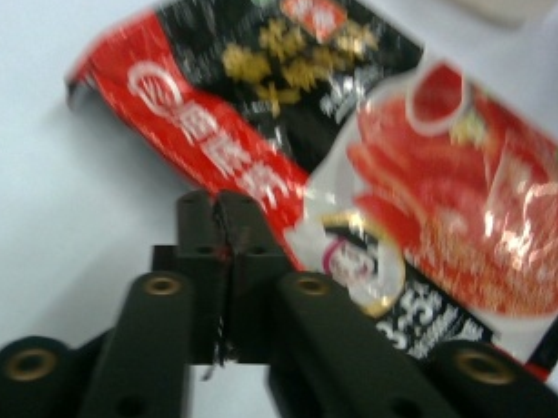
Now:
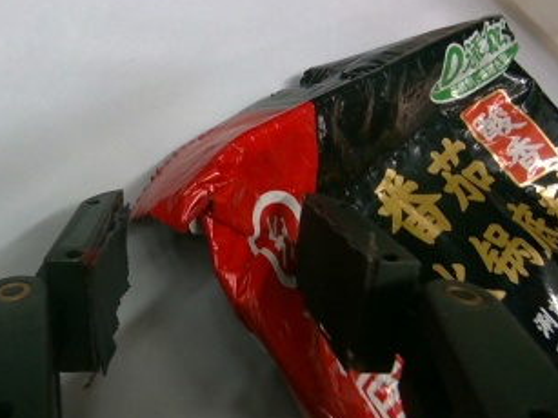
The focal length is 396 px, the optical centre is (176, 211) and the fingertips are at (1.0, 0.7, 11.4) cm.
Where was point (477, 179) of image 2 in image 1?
[294, 45]
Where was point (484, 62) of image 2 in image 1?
out of view
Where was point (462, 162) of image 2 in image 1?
[284, 38]
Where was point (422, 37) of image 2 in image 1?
out of view
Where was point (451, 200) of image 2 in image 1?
[274, 59]
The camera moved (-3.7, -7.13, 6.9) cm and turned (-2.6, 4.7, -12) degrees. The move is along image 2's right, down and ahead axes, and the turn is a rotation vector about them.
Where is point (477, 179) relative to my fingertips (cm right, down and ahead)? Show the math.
In image 1: (294, 45)
Lens distortion: small
With the camera's turn undone = (294, 45) rotated by (2.6, -4.7, 12) degrees = (295, 53)
Disparity in x = 295 - 477 = -182 px
Pixels from centre = 295 - 176 = 119 px
Depth = (focal length * move right - pixels from centre * move ahead) / disparity = (396 * (-3.7) - 119 * 6.9) / (-182) = (-1465.2 - 821.1) / (-182) = -2286.3 / (-182) = 12.6 cm
Right of the camera = (x - centre x) * depth / focal length = (477 - 176) * 12.6 / 396 = 9.6 cm
Down from the camera = (y - centre y) * depth / focal length = (179 - 211) * 12.6 / 396 = -1.0 cm
From the fingertips = (right, down, depth) - fingertips = (9.6, -1.0, 12.6) - (1.0, 0.7, 11.4) = (8.6, -1.7, 1.2) cm
Between the fingers? no
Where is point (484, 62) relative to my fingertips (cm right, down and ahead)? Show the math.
In image 1: out of view, so can't triangulate
Depth ~ 13.1 cm
Right of the camera = (x - centre x) * depth / focal length = (484 - 176) * 13.1 / 396 = 10.2 cm
Down from the camera = (y - centre y) * depth / focal length = (62 - 211) * 13.1 / 396 = -4.9 cm
From the fingertips = (right, down, depth) - fingertips = (10.2, -4.9, 13.1) - (1.0, 0.7, 11.4) = (9.2, -5.6, 1.7) cm
Between the fingers? no
